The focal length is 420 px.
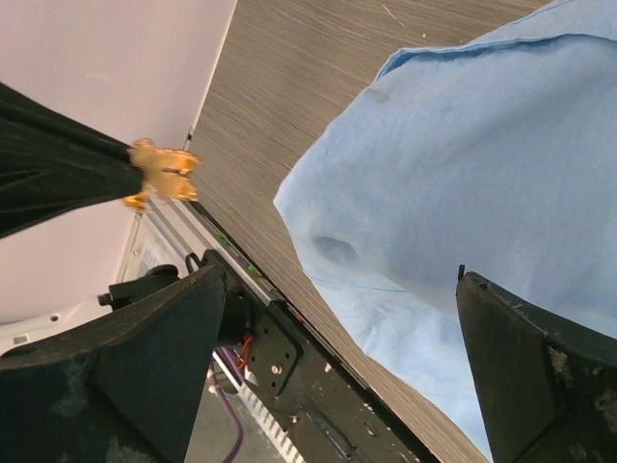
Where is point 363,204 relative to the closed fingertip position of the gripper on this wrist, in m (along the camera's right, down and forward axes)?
(0.012, -0.028, 0.018)

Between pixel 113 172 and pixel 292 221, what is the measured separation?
7.8 centimetres

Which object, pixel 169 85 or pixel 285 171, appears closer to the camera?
pixel 285 171

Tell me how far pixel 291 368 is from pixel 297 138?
0.24 m

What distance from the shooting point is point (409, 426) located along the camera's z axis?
0.34 meters

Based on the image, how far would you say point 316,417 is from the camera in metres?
0.41

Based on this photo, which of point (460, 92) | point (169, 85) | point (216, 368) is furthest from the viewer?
point (169, 85)

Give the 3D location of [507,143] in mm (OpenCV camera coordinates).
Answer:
(83, -37, 167)

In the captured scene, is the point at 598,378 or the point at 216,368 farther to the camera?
the point at 216,368

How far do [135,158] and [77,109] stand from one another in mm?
451

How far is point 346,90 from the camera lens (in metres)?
0.40

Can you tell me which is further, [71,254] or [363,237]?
[71,254]

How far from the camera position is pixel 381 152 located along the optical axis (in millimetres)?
162

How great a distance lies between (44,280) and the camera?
0.67 meters

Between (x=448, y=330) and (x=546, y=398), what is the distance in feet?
0.66

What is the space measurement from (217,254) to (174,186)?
344 mm

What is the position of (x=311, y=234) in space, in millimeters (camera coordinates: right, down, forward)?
(2, 1, 181)

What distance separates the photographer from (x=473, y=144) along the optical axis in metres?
0.16

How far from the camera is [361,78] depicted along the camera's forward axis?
0.39 meters

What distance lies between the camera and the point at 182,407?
0.12 meters

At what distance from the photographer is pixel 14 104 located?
0.16m

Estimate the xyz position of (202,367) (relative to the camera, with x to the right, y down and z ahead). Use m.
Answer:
(-0.033, 0.043, 0.133)

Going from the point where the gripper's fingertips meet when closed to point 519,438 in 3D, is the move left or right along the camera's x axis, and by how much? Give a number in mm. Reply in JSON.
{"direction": "right", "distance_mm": 38}

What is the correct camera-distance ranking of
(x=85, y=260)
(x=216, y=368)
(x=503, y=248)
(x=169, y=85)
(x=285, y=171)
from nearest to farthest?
(x=503, y=248) < (x=285, y=171) < (x=216, y=368) < (x=169, y=85) < (x=85, y=260)

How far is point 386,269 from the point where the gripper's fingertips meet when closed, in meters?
0.04

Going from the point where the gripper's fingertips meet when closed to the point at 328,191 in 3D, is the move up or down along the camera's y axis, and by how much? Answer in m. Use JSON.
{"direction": "up", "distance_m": 0.033}

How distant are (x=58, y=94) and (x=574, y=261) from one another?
588 millimetres
